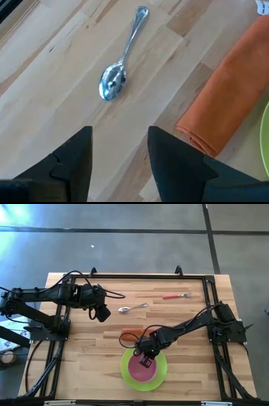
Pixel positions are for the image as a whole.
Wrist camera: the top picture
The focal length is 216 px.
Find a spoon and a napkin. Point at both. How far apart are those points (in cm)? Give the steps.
Spoon: at (122, 68), depth ≈ 35.6 cm
Napkin: at (236, 78), depth ≈ 33.2 cm
Offset in the image plane ≈ 17.7 cm
Depth offset = 35.6 - 33.2 = 2.4 cm
Total distance = √(offset in the image plane² + depth offset²) = √(17.7² + 2.4²) = 17.9 cm
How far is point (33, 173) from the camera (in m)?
0.06
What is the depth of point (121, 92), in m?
0.35
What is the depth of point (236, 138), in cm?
33.4
